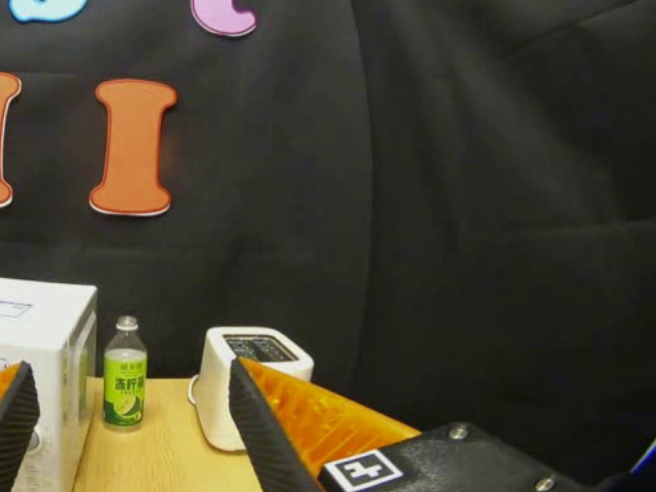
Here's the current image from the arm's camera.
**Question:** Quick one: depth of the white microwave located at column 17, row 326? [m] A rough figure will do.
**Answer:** 0.28

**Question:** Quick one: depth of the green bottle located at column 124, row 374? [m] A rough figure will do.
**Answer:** 0.50

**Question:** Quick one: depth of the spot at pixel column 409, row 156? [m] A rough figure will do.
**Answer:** 0.89

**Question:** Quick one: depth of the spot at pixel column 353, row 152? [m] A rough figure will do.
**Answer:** 0.91

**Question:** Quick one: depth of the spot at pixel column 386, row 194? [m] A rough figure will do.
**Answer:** 0.93

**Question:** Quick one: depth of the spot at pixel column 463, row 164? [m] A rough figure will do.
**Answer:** 0.80

